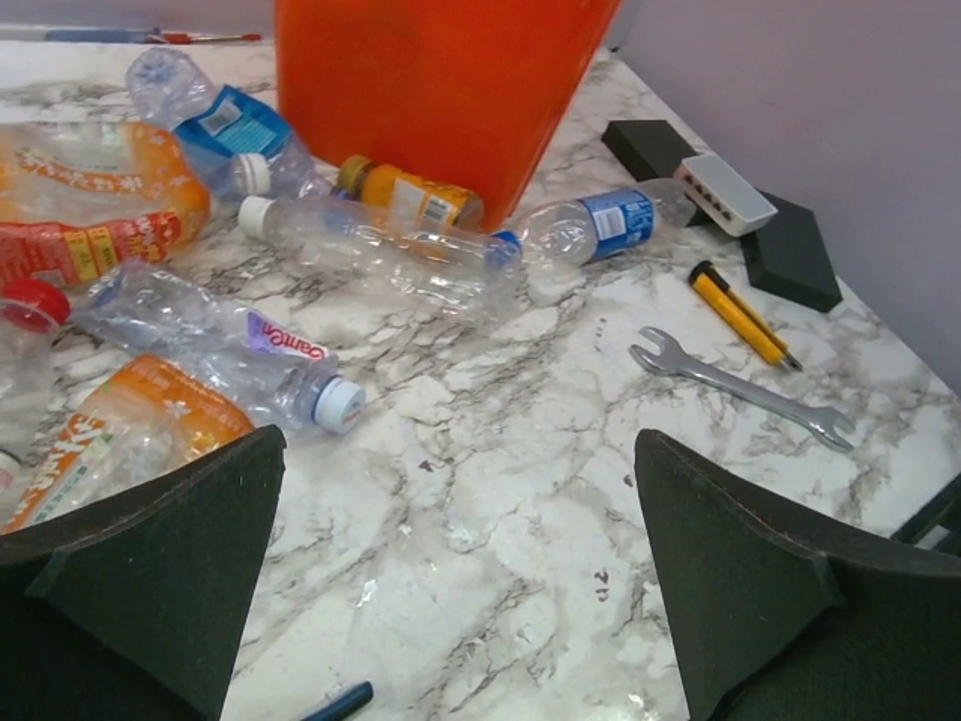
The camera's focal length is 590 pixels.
In this picture, the steel wrench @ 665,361 is left of the gripper or right?
Answer: right
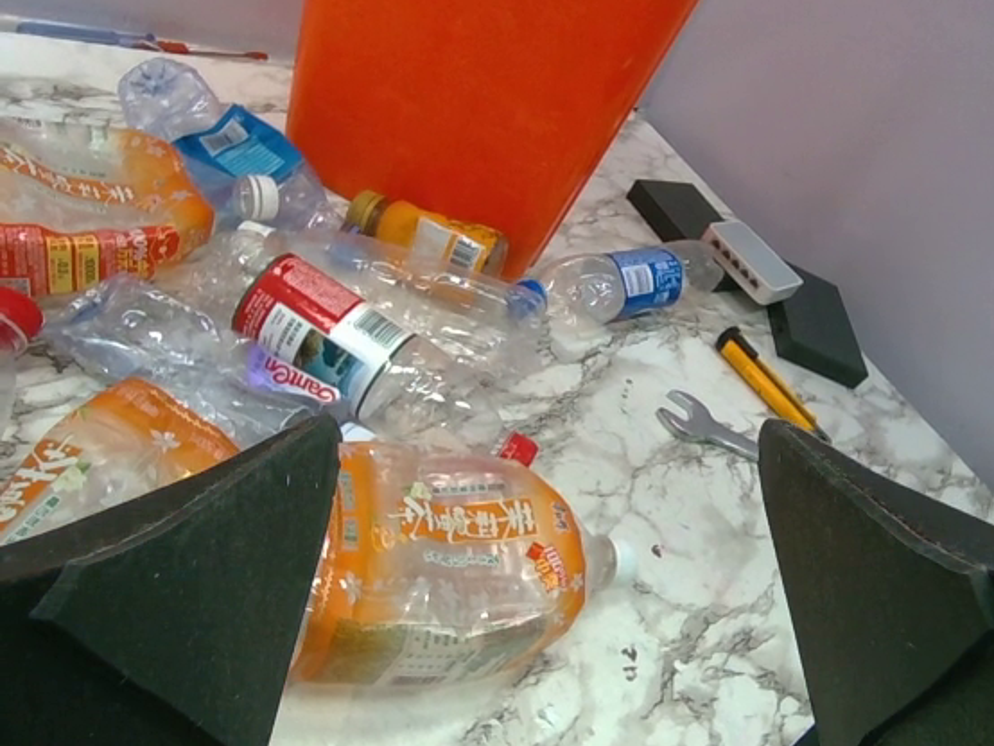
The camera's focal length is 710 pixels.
In this picture, the red cap @ 18,309 is left of the gripper or right?
Answer: left
